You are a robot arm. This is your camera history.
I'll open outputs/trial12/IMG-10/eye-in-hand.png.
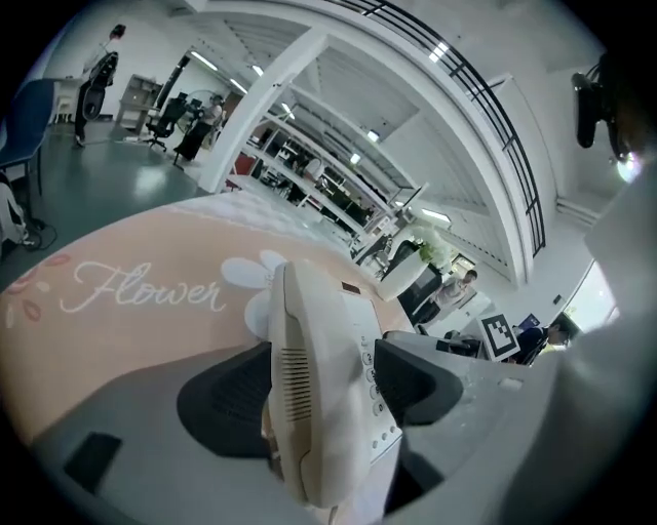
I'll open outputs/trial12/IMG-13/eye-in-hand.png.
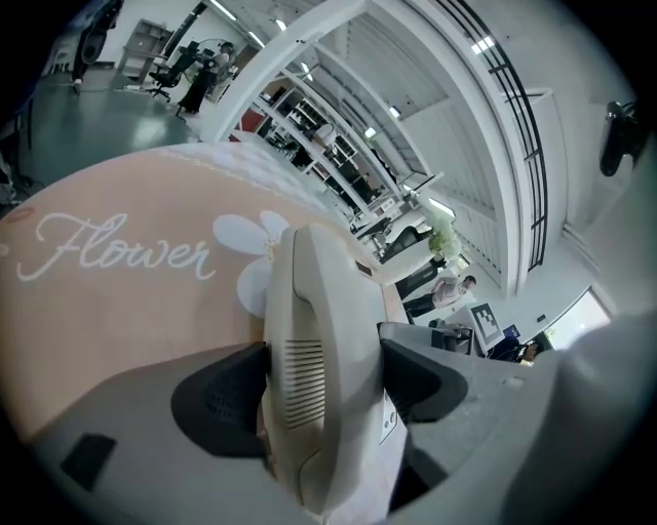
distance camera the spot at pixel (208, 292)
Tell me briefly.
Approximately 0.10 m.
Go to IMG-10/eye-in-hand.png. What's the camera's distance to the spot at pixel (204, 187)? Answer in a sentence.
The spot at pixel (204, 187) sits about 1.46 m away.
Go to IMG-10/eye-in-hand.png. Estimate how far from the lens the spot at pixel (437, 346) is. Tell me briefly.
Roughly 0.14 m from the viewpoint.
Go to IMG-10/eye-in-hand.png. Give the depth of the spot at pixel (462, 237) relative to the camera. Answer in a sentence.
Its depth is about 3.59 m.
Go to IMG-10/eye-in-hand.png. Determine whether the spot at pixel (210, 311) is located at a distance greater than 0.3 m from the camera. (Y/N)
N
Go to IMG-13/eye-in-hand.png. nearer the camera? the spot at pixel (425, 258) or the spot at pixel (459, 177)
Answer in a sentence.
The spot at pixel (425, 258) is closest.
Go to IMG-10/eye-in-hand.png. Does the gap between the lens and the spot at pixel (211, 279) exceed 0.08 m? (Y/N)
Y
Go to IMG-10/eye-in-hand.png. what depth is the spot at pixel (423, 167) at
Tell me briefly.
2.60 m or so.
